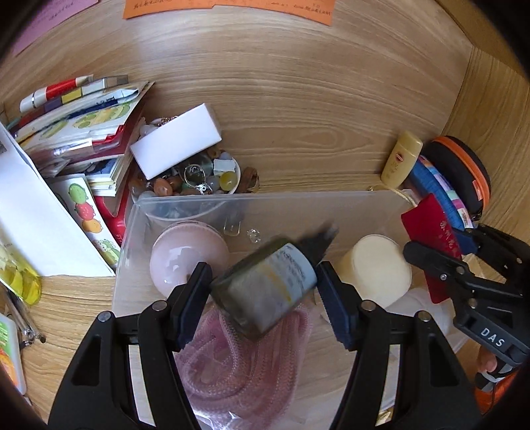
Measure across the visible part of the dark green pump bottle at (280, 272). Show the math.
Physical size ≈ 3.5 cm
Edges: (262, 245), (300, 302)
Size in pixels = sqrt((300 - 262)^2 + (302 - 245)^2) = 69 px
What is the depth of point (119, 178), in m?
0.12
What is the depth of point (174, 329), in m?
0.07
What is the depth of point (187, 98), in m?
0.18
